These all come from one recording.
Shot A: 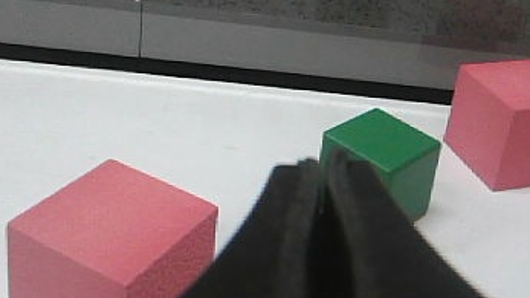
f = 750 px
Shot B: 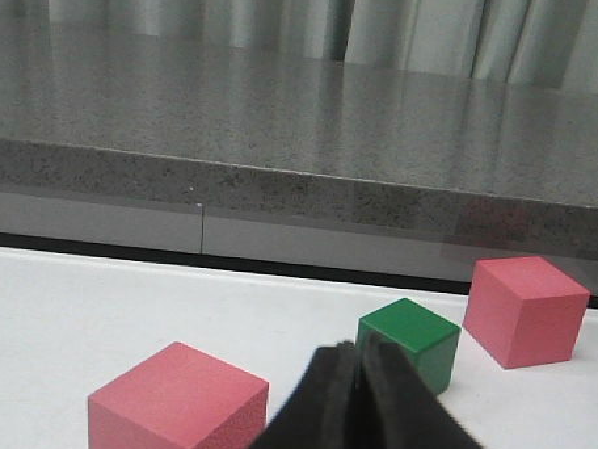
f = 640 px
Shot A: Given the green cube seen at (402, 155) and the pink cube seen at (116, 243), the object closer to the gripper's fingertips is the pink cube.
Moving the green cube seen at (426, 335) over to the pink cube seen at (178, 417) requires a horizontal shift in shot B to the left.
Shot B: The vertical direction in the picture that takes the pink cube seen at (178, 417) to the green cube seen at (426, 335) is up.
